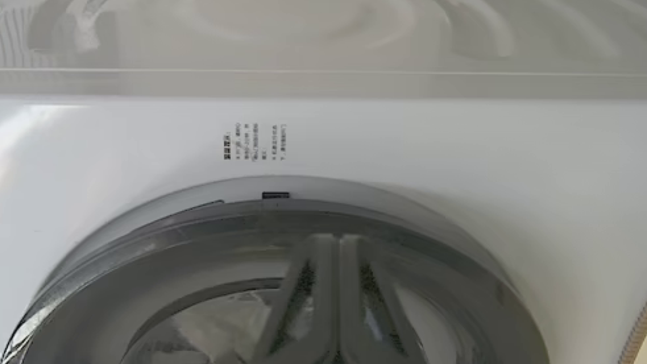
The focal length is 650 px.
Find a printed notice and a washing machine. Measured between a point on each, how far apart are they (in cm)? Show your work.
Printed notice: at (257, 141), depth ≈ 45.3 cm
Washing machine: at (75, 141), depth ≈ 44.4 cm
Gap across the image ≈ 12.3 cm
Depth gap = 45.3 - 44.4 = 0.9 cm
Straight-line distance = sqrt(gap across the image^2 + depth gap^2) = sqrt(12.3^2 + 0.9^2) = 12.3 cm
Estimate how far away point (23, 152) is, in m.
0.445
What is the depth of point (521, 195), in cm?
48.7
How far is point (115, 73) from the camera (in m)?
0.466
